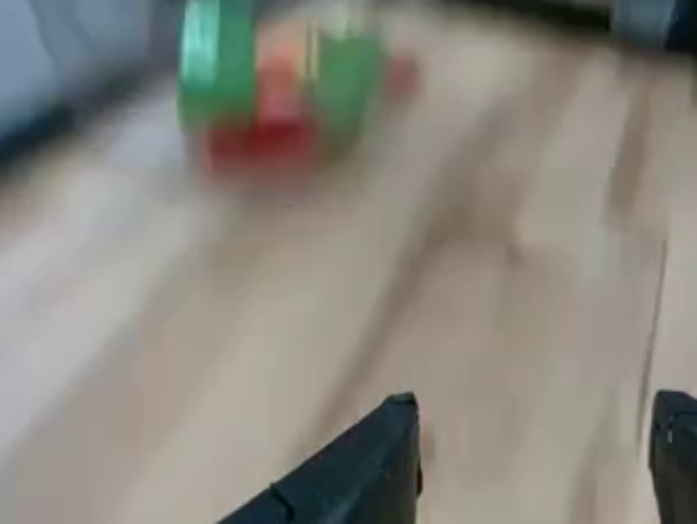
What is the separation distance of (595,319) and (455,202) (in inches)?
4.66

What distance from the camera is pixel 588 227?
16.36 inches

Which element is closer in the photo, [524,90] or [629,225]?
[629,225]

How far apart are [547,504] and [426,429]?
0.058 metres

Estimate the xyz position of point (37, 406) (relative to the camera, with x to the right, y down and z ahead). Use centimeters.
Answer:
(-12.0, 5.7, 31.2)

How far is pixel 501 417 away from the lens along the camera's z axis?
30.3cm

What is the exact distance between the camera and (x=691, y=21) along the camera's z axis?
2.000ft

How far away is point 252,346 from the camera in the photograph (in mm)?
337

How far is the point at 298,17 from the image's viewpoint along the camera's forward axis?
63.7cm

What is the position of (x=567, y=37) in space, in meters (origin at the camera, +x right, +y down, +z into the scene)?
(0.196, -0.200, 0.644)

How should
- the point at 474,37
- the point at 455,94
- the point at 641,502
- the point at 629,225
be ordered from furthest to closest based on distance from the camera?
the point at 474,37, the point at 455,94, the point at 629,225, the point at 641,502

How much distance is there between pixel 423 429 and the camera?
0.299 metres

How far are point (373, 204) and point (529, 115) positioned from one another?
16.5 centimetres

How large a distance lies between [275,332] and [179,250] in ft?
0.265

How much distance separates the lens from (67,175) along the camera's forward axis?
1.466 ft

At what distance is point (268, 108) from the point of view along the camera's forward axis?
1.449 ft

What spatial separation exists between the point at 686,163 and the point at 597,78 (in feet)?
0.434

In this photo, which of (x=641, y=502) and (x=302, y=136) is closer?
(x=641, y=502)

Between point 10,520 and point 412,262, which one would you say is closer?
point 10,520

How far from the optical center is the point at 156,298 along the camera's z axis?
364 millimetres

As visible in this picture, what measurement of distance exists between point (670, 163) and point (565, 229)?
0.123 metres

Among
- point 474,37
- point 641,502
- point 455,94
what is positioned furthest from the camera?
point 474,37

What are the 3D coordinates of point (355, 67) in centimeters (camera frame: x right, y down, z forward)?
(0.6, -11.5, 45.0)
